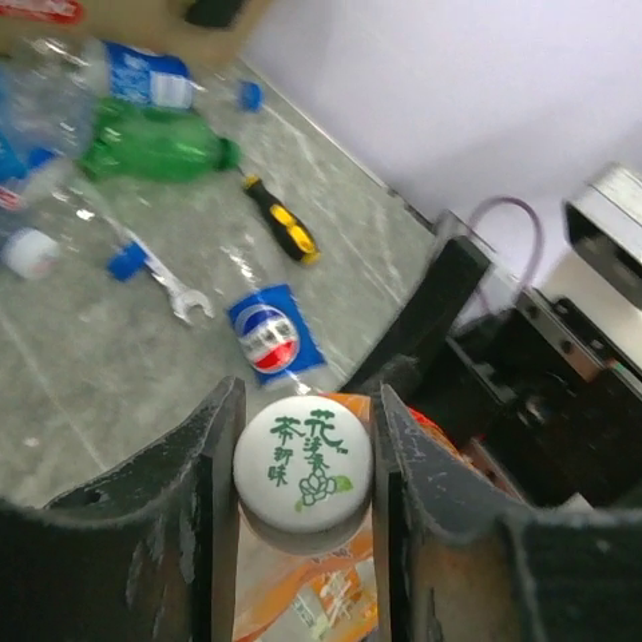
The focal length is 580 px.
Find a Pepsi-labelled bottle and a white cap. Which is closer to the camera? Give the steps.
Pepsi-labelled bottle: at (266, 320), depth ≈ 46.0 cm
White cap: at (30, 253), depth ≈ 37.6 cm
Depths: 37.6 < 46.0
Closer to the camera: white cap
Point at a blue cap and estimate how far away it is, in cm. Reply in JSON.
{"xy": [129, 261], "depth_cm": 43.0}
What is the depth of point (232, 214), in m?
0.556
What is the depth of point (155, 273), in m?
0.474
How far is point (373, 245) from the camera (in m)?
0.664
